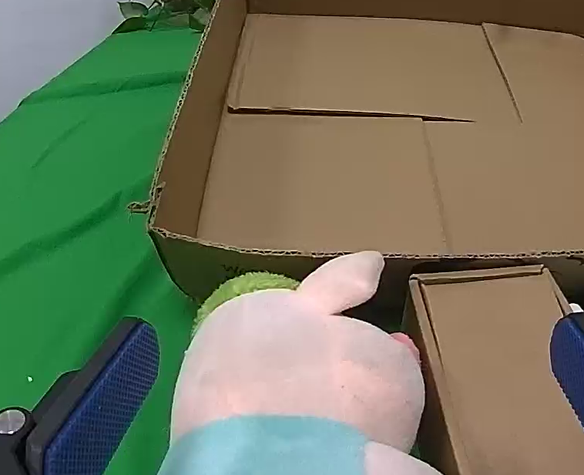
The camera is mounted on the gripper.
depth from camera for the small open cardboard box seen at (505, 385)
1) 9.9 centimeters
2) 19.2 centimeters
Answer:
2)
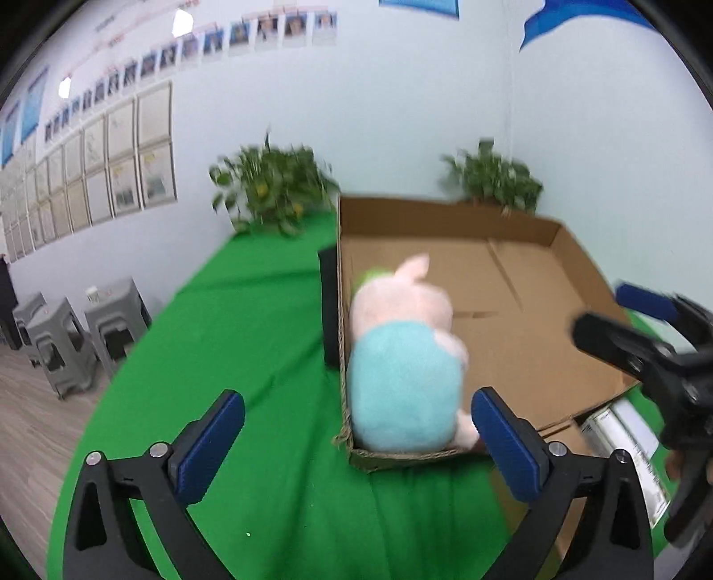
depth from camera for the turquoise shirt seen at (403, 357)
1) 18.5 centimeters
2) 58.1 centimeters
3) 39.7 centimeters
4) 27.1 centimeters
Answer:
1)
